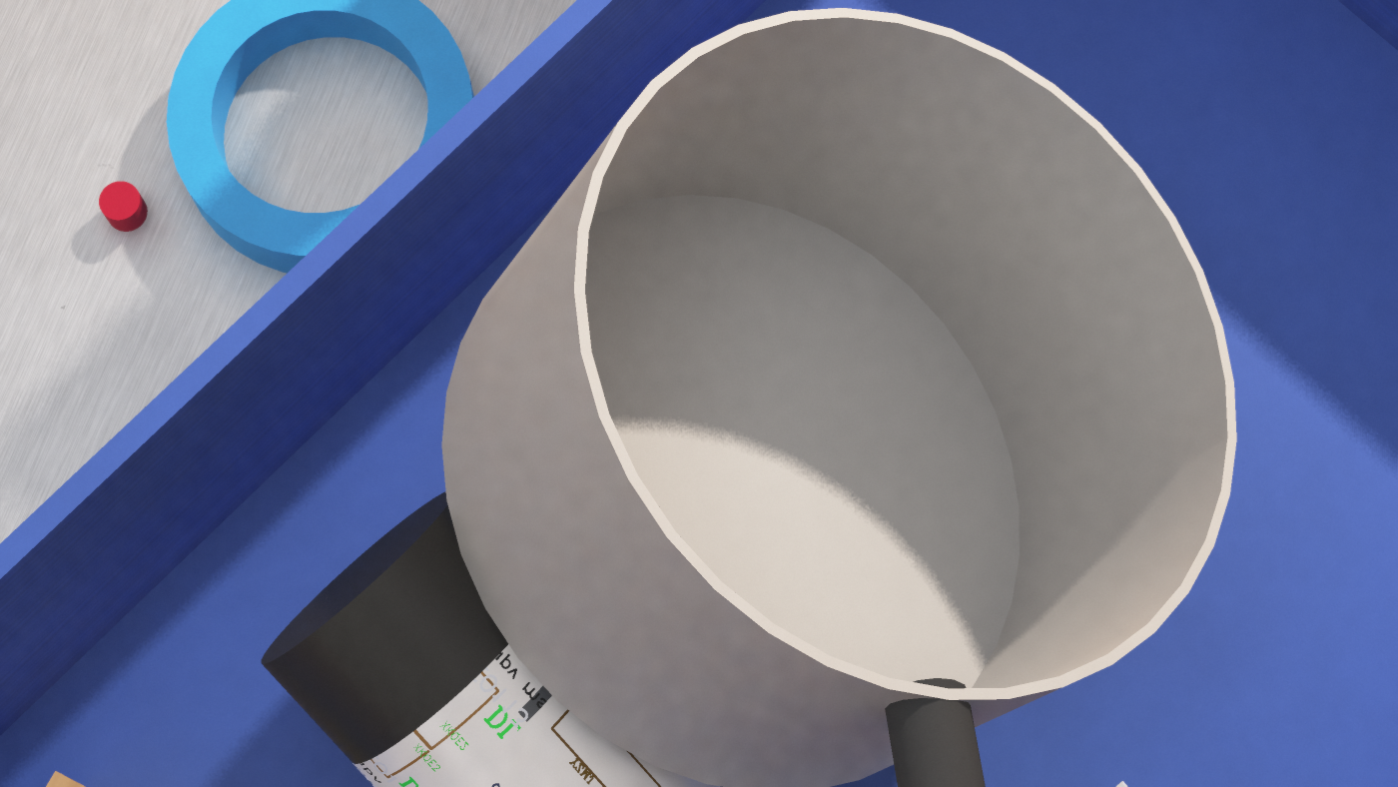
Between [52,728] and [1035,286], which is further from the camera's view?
[52,728]

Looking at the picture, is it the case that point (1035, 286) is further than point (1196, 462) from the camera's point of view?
Yes

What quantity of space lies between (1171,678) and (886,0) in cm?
26.4

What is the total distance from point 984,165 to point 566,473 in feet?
0.61

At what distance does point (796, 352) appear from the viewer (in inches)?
32.40

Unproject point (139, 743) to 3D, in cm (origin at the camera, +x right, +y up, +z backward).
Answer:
(-18.8, -11.7, -88.3)

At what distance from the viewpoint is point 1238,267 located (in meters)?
0.92

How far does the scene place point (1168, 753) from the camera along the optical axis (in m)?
0.88

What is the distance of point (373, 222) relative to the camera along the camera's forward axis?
2.651 ft

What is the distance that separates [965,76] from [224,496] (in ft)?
0.97

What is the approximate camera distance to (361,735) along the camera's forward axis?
2.478 feet

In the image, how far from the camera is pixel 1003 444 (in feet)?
2.76

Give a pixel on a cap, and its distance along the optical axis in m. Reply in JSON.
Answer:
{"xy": [123, 206], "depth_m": 0.924}

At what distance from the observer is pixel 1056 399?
0.82 meters

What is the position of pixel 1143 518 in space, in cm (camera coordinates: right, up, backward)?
(12.9, -3.6, -76.3)

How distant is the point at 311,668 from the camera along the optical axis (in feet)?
2.46

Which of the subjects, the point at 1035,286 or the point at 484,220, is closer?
the point at 1035,286

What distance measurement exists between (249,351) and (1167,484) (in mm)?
279
